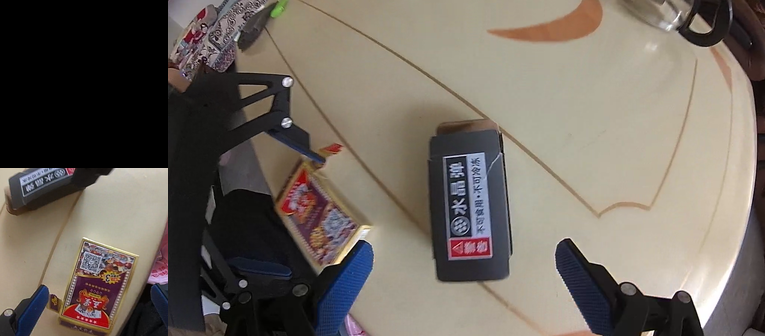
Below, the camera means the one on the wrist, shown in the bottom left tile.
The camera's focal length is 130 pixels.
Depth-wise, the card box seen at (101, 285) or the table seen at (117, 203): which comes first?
the card box
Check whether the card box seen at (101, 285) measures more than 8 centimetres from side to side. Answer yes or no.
no
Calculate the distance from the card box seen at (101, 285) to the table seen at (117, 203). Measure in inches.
around 3.8 inches
